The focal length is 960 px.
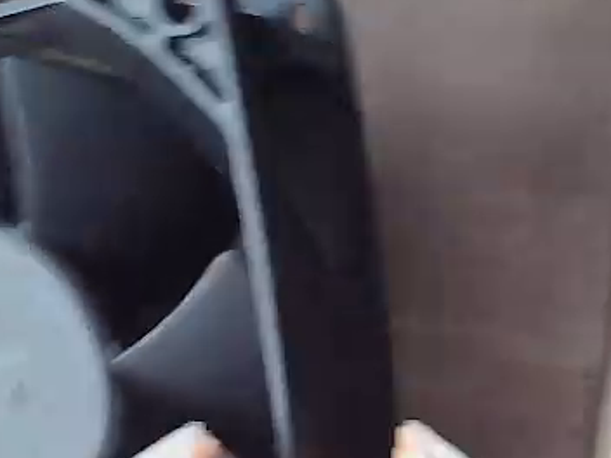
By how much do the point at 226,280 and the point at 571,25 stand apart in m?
0.079

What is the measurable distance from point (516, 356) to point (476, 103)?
4.9 cm

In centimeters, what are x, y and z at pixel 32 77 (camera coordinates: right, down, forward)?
(-3.9, -2.2, 13.1)

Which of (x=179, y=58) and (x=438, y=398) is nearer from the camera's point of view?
(x=179, y=58)

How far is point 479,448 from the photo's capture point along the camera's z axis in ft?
0.608

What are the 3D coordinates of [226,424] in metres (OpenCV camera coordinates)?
(-0.011, 0.028, 0.137)

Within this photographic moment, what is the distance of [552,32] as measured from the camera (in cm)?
16.3

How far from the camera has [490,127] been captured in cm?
17.1

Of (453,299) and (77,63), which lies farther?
(453,299)

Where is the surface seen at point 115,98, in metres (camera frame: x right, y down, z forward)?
(-0.027, -0.019, 0.133)

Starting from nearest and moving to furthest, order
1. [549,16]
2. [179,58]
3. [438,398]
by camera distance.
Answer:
[179,58]
[549,16]
[438,398]

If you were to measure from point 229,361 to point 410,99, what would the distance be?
6.6cm

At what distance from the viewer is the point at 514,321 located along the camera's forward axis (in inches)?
6.98

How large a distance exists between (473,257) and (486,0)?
0.159ft

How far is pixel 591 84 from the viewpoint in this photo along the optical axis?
162 mm

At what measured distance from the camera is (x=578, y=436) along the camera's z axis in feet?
0.583

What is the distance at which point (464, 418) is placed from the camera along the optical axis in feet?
0.607

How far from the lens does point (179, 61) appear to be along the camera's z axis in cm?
12.2

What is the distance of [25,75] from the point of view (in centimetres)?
13.1

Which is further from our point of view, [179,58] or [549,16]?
[549,16]

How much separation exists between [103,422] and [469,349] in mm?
76

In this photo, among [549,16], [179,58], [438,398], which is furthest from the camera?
[438,398]
